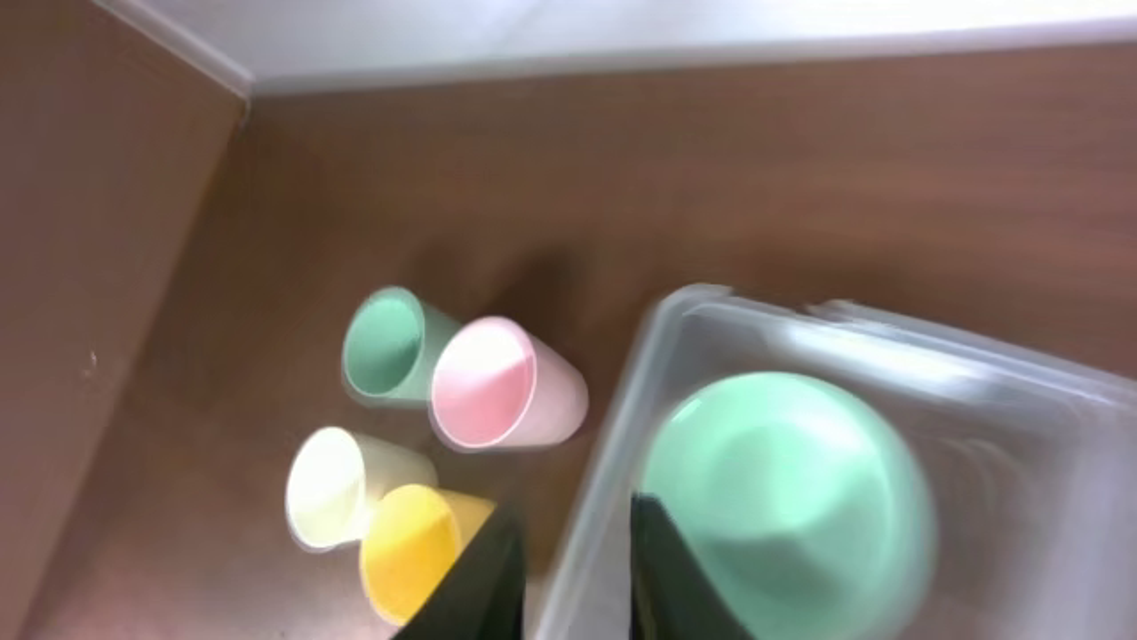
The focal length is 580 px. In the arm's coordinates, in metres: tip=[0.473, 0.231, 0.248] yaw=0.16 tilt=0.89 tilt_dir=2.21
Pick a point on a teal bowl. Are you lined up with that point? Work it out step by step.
Teal bowl: pixel (784, 477)
Where the gripper would land if it went straight down: (790, 524)
Offset right in the image ≈ 0.000 m
Offset up in the image ≈ 0.022 m
Image right, in the arm's axes = (cos(yaw), sin(yaw)) = (cos(0.16), sin(0.16)) = (0.987, 0.159)
Image up, in the arm's axes = (-sin(yaw), cos(yaw)) = (-0.159, 0.987)
Move = offset right · image right + offset up · image up = 0.000 · (0.987, 0.159) + 0.022 · (-0.159, 0.987) = (-0.003, 0.022) m
Goal = tip + move = (0.473, 0.231) + (-0.003, 0.022) = (0.470, 0.253) m
Distance to move = √((-0.003)² + 0.022²) = 0.022 m
Lined up (within 0.02 m)? 0.022 ≥ 0.02, so no
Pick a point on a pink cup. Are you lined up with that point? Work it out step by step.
Pink cup: pixel (507, 388)
Where the gripper would land if it went straight down: (790, 524)
Offset right in the image ≈ -0.166 m
Offset up in the image ≈ 0.082 m
Image right, in the arm's axes = (cos(yaw), sin(yaw)) = (cos(0.16), sin(0.16)) = (0.987, 0.159)
Image up, in the arm's axes = (-sin(yaw), cos(yaw)) = (-0.159, 0.987)
Move = offset right · image right + offset up · image up = -0.166 · (0.987, 0.159) + 0.082 · (-0.159, 0.987) = (-0.177, 0.055) m
Goal = tip + move = (0.473, 0.231) + (-0.177, 0.055) = (0.296, 0.286) m
Distance to move = √((-0.177)² + 0.055²) = 0.185 m
Lined up (within 0.02 m)? 0.185 ≥ 0.02, so no
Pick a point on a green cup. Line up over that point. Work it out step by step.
Green cup: pixel (400, 329)
Where the gripper would land if it went straight down: (790, 524)
Offset right in the image ≈ -0.251 m
Offset up in the image ≈ 0.132 m
Image right, in the arm's axes = (cos(yaw), sin(yaw)) = (cos(0.16), sin(0.16)) = (0.987, 0.159)
Image up, in the arm's axes = (-sin(yaw), cos(yaw)) = (-0.159, 0.987)
Move = offset right · image right + offset up · image up = -0.251 · (0.987, 0.159) + 0.132 · (-0.159, 0.987) = (-0.269, 0.090) m
Goal = tip + move = (0.473, 0.231) + (-0.269, 0.090) = (0.204, 0.321) m
Distance to move = √((-0.269)² + 0.090²) = 0.284 m
Lined up before the move (within 0.02 m)? 0.284 ≥ 0.02, so no
